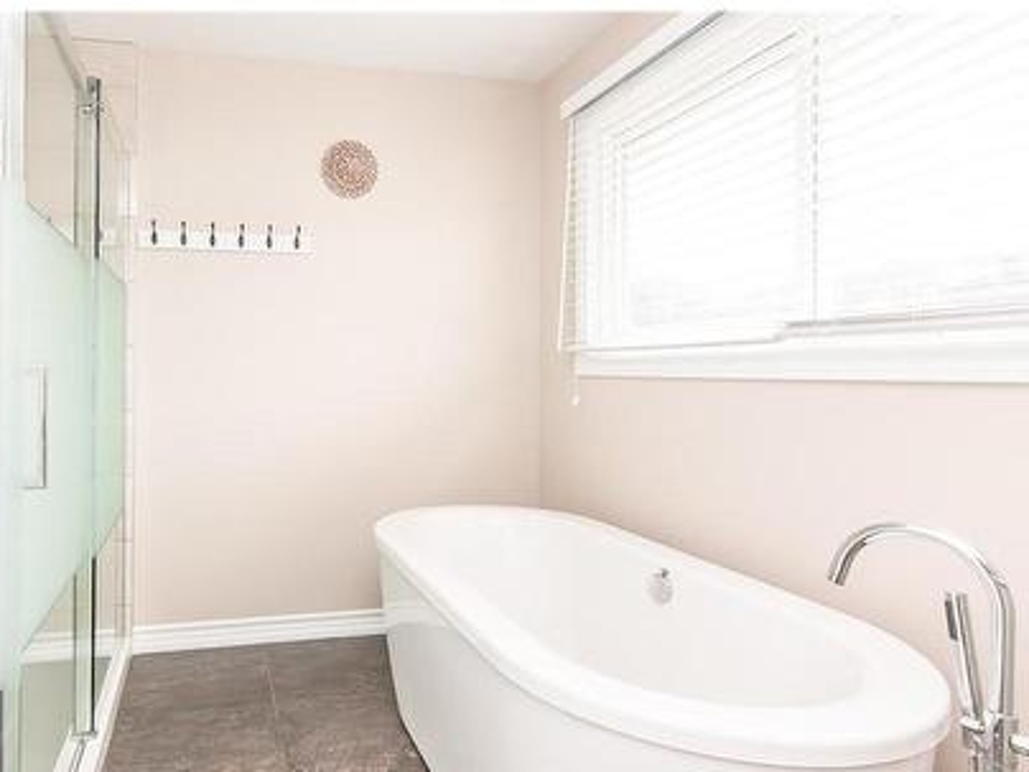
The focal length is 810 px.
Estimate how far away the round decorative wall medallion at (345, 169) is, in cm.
323.2
